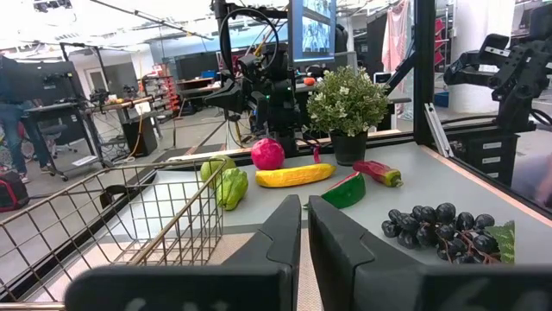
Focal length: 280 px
Give the red pepper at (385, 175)'s location relative to the fingertip point as (x, y, z) in millimetres; axes follow the camera with x right, y down, z forward.

(153, 8, 315)

